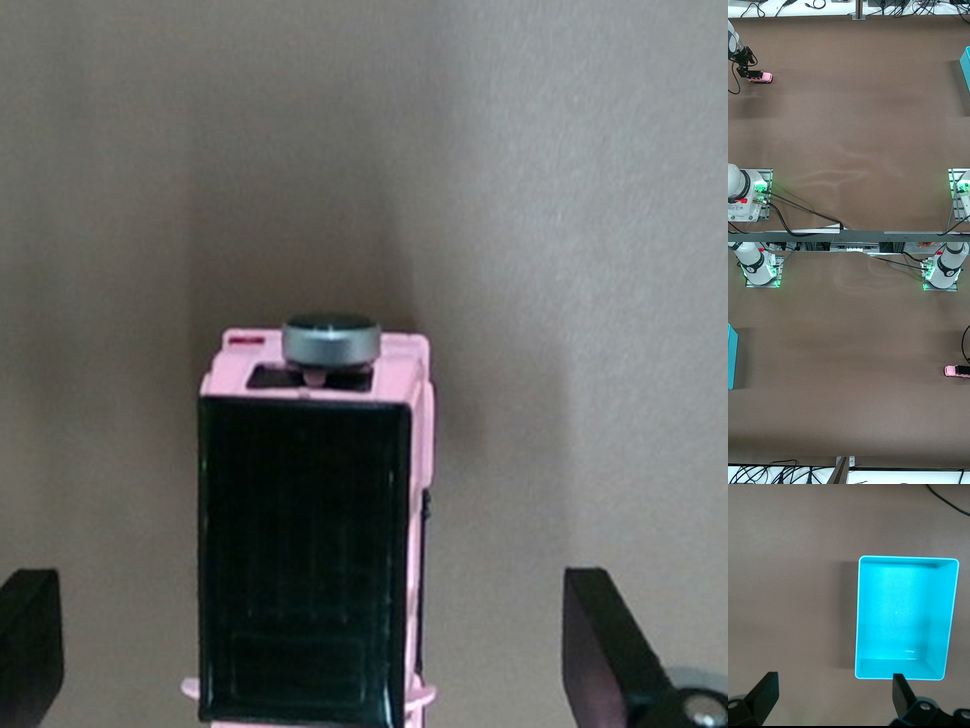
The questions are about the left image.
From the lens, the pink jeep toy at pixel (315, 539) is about 17 centimeters away.
